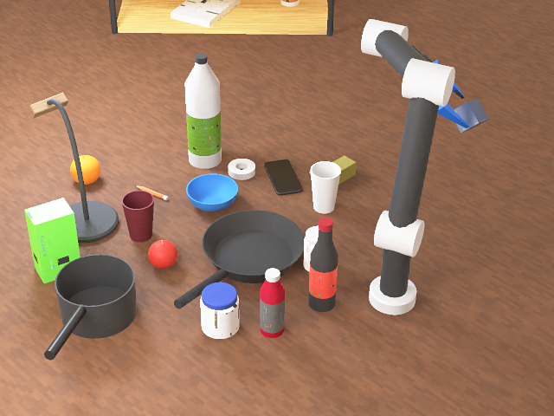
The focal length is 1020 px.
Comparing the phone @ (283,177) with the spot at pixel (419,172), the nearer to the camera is the spot at pixel (419,172).
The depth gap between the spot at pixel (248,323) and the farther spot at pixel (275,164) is forty-seven centimetres.
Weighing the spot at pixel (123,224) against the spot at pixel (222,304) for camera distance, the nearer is the spot at pixel (222,304).
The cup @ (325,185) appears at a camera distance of two hundred forty-six centimetres.
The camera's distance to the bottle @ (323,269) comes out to two hundred seventeen centimetres.
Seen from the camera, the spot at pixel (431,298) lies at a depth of two hundred twenty-eight centimetres.
